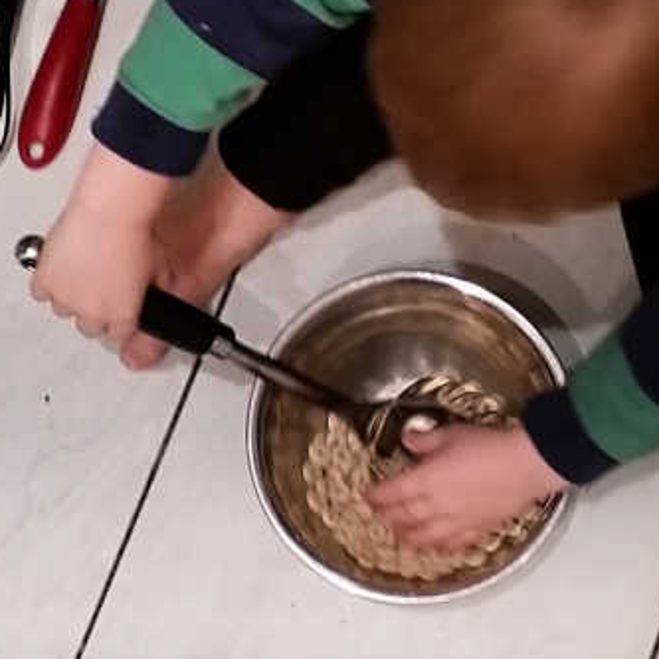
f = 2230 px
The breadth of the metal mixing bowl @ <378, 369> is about 19 cm.
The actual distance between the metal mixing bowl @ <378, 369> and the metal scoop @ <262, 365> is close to 14 cm.
